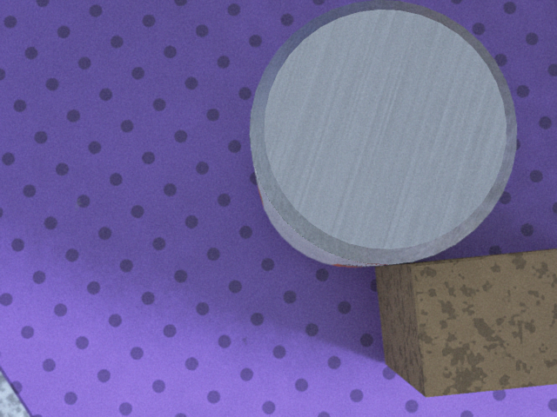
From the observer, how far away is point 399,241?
230mm

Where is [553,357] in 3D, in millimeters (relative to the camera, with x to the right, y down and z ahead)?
(79, 43, 246)

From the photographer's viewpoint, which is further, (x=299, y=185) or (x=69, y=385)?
(x=69, y=385)

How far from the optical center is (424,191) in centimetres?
23.2

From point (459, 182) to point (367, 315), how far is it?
11.8cm

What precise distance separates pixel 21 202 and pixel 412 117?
6.99 inches

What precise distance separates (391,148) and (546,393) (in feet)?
0.51

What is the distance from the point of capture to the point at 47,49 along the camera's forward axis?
346mm

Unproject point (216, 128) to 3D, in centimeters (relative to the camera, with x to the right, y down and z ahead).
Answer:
(-2.5, -3.2, 34.4)

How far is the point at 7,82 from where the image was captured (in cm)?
34.5

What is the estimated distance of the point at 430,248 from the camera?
0.23 metres

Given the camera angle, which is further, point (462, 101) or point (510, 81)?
point (510, 81)

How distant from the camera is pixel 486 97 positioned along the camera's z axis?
234 millimetres

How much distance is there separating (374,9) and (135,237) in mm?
149

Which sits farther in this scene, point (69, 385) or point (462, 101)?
point (69, 385)

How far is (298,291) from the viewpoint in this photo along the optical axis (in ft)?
1.11

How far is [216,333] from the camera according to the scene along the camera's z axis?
1.108ft

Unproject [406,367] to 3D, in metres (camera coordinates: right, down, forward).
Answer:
(0.042, 0.052, 0.279)

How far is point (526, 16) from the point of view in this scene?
1.141ft

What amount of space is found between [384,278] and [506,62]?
4.17 inches
